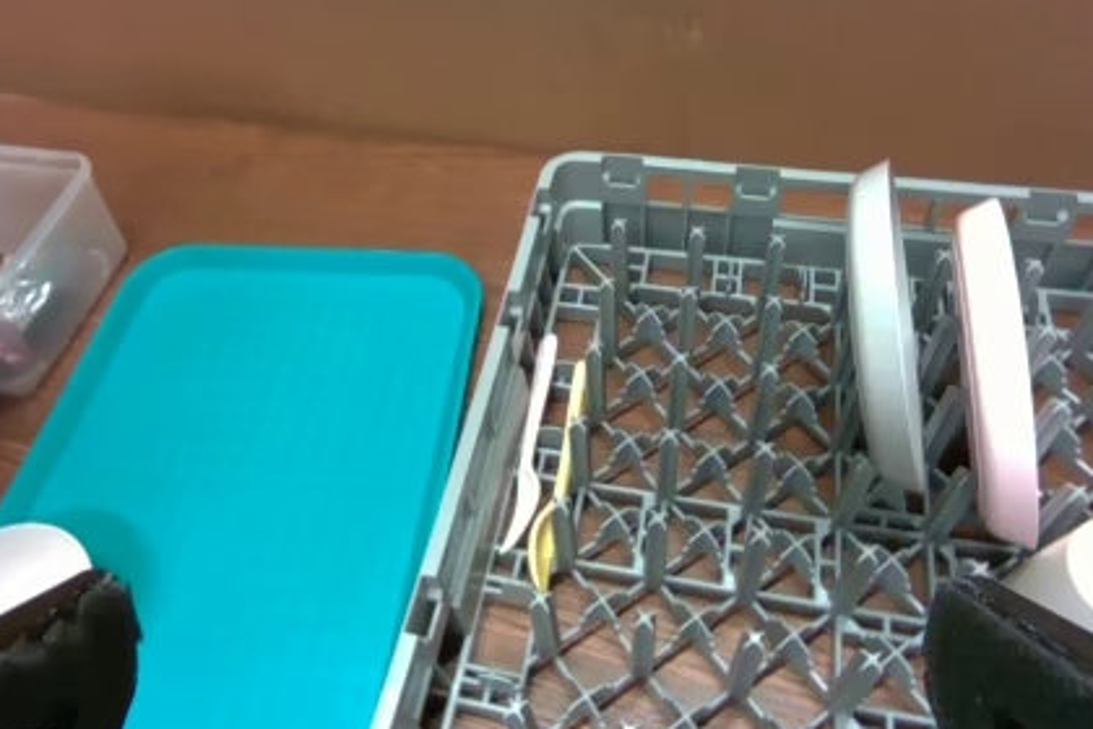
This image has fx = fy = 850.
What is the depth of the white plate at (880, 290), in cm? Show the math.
Real size ≈ 15.5 cm
Edges: (863, 175), (900, 483)
Size in pixels = √((900 − 863)² + (483 − 175)²) = 310 px
Depth = focal length × real size / size in pixels = 850 × 15.5 / 310 = 42.5 cm
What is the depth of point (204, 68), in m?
0.81
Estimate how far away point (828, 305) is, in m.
0.60
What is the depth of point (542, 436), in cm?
55.9
